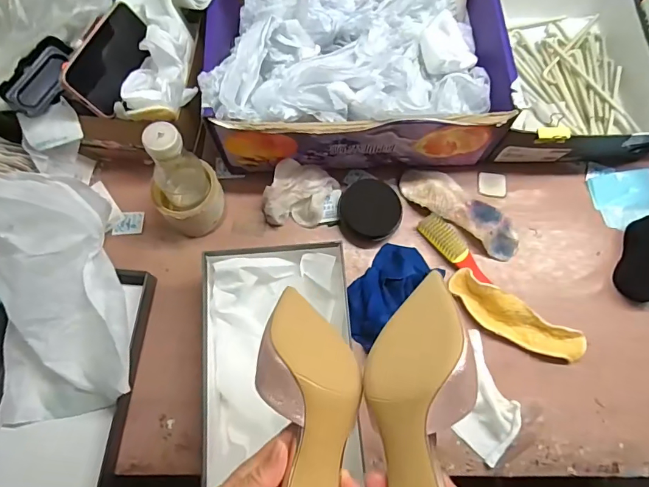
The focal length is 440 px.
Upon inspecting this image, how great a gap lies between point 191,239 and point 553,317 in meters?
0.533

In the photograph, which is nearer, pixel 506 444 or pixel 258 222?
pixel 506 444

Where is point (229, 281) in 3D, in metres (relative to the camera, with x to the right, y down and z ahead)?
(-0.118, 0.047, 0.544)

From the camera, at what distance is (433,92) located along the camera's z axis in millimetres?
594

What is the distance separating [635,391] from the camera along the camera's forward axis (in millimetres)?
579

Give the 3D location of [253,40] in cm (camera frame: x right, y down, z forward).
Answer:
(-8.9, -25.6, 54.6)

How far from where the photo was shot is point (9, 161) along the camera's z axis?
0.611 meters

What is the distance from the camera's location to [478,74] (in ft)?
2.000

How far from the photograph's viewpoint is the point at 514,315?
0.585 meters

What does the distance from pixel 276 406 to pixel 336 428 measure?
1.79 inches

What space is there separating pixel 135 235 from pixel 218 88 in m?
0.262

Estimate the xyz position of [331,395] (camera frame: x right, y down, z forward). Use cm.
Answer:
(0.5, 10.9, 31.3)

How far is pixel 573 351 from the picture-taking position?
58.7 centimetres

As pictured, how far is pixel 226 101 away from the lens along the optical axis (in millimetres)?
539

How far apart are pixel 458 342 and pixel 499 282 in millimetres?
350

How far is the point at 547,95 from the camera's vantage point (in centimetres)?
70.0

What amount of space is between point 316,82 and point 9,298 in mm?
457

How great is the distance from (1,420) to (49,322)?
139mm

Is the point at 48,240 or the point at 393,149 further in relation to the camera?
the point at 393,149

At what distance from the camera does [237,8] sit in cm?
63.5
